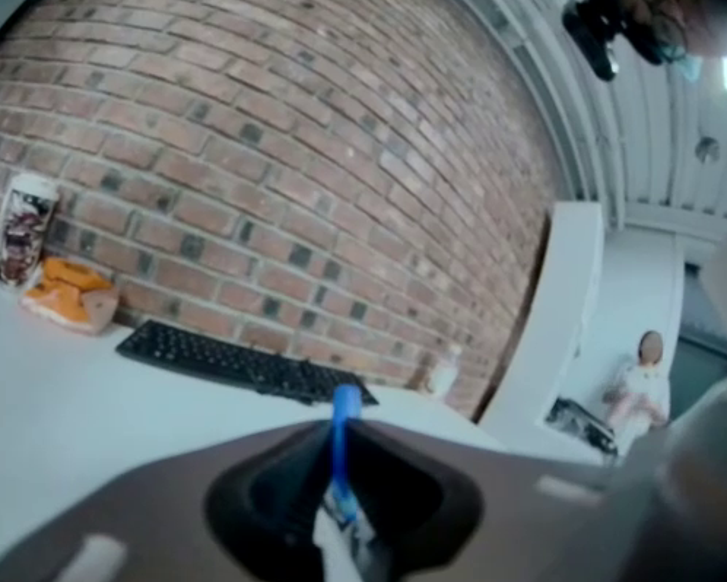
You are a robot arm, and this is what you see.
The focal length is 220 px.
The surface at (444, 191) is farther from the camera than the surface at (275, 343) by 19 cm.
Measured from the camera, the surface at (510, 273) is 91 cm away.
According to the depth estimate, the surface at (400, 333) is 60 cm from the camera.
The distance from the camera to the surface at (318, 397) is 32 cm.
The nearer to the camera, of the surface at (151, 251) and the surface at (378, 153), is the surface at (151, 251).
